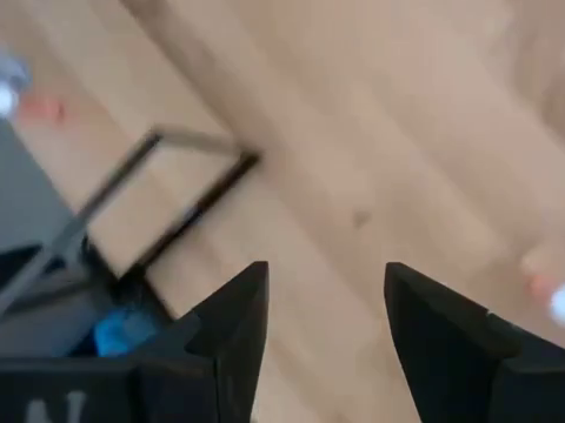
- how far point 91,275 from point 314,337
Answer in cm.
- approx 25.6 cm
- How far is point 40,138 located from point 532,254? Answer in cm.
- My estimate is 54.6 cm.
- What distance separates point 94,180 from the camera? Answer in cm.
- I'd estimate 43.8 cm.
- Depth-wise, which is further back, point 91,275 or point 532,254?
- The farther one is point 91,275.
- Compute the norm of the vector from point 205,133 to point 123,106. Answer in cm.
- Roughly 10.7 cm.
